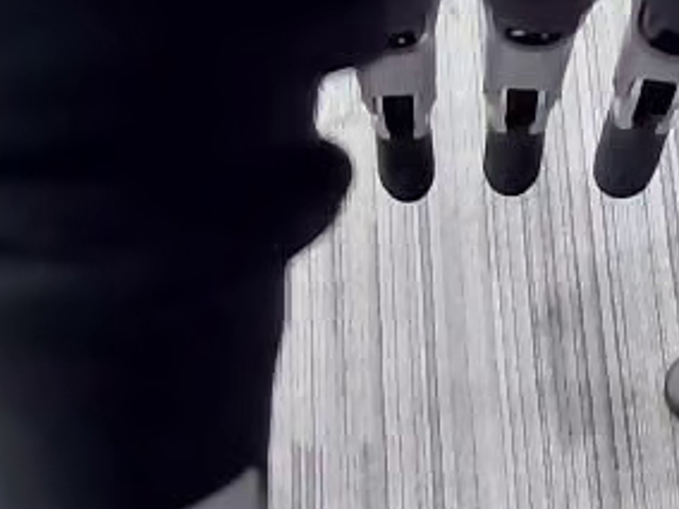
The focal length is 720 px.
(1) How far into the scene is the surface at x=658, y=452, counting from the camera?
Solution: 52.0 cm
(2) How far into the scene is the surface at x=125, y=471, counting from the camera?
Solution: 6.6 cm
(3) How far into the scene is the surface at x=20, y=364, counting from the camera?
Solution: 6.0 cm
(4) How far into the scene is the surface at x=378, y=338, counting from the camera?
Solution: 63.6 cm
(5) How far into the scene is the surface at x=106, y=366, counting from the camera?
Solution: 6.1 cm
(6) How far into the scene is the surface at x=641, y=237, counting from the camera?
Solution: 55.8 cm
